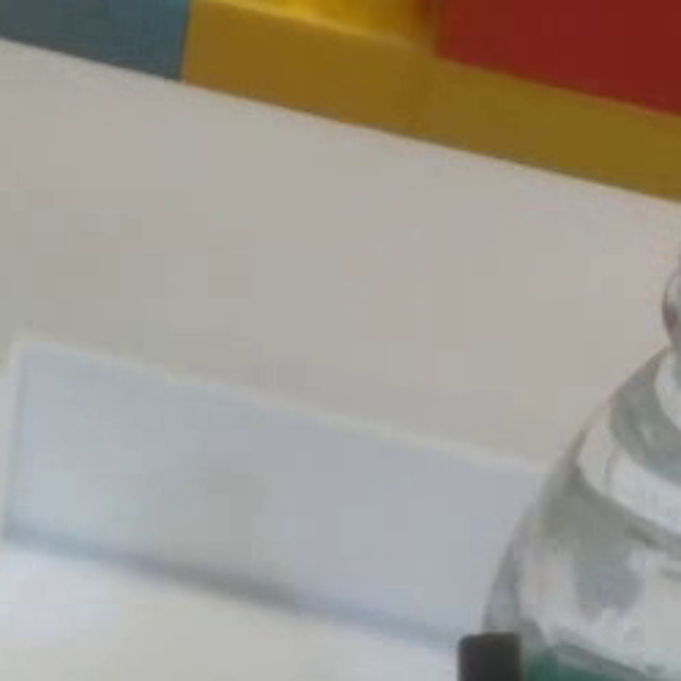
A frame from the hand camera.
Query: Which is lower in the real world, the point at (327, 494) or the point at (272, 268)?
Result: The point at (272, 268)
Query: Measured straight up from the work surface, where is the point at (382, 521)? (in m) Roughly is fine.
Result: 0.05 m
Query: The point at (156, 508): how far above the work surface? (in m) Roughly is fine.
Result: 0.03 m
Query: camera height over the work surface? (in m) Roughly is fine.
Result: 0.38 m
